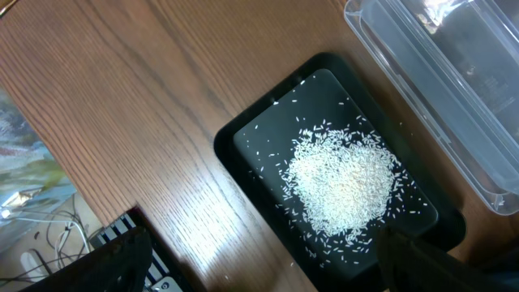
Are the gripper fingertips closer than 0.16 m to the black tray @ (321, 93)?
No.

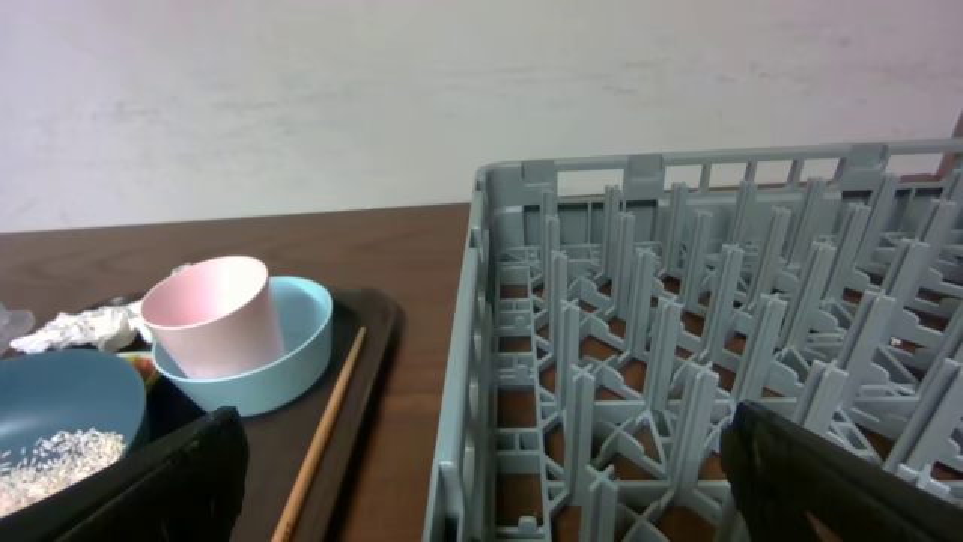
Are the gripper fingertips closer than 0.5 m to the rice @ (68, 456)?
Yes.

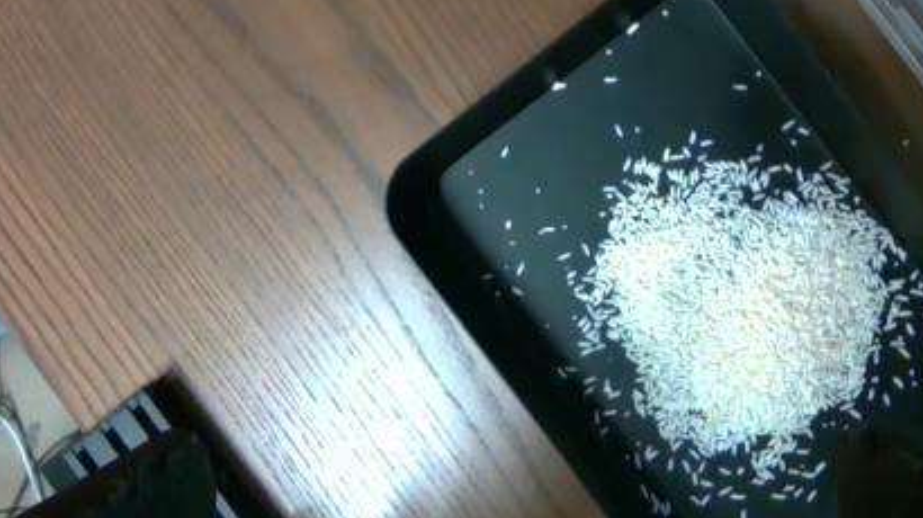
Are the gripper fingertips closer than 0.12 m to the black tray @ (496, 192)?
No.

